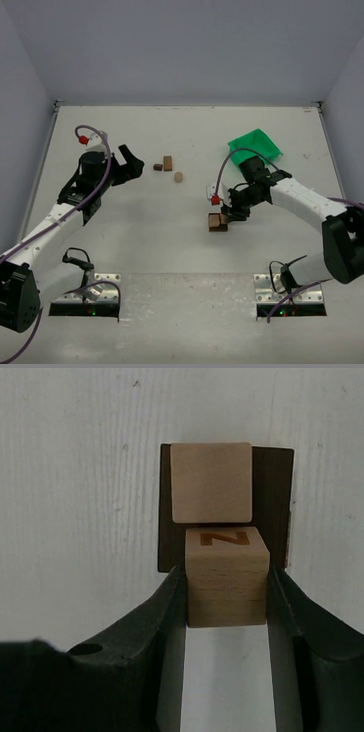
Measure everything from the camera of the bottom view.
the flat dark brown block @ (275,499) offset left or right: 2 cm to the right
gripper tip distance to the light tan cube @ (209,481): 3 cm
